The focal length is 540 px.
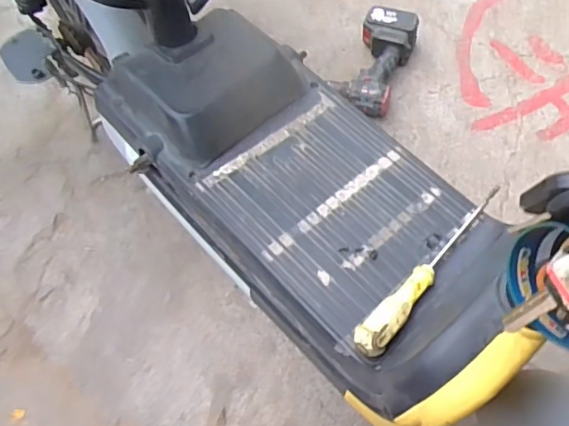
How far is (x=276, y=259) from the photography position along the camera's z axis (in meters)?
0.587

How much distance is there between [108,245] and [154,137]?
37.7 centimetres

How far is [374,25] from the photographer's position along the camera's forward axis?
1091 mm

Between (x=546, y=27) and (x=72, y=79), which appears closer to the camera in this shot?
(x=72, y=79)

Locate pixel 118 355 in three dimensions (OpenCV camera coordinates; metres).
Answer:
(-0.254, 0.220, 0.869)

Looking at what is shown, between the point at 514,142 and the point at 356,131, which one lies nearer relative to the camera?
the point at 356,131

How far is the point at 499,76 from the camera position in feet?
3.592

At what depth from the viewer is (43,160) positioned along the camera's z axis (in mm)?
1123

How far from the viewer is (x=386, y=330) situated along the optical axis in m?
0.511

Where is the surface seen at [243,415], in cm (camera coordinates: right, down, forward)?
(-5.8, 30.0, 81.9)

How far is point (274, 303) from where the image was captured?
61.9 cm

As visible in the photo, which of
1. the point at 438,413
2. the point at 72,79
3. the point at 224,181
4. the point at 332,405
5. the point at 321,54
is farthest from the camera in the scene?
the point at 321,54

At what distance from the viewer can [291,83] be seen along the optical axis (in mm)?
683

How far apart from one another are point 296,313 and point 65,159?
0.722m

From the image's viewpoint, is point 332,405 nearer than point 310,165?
No

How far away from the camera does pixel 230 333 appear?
0.888 m

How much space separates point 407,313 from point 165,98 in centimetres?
36.8

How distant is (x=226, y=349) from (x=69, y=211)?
0.404 metres

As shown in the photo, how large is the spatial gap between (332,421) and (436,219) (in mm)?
377

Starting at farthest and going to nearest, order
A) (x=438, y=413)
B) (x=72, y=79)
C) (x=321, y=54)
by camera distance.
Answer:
(x=321, y=54) → (x=72, y=79) → (x=438, y=413)

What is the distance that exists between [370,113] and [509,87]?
1.027 feet

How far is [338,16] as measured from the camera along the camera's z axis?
3.940ft

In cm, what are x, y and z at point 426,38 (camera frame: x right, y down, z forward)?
(31.5, -38.6, 115.4)
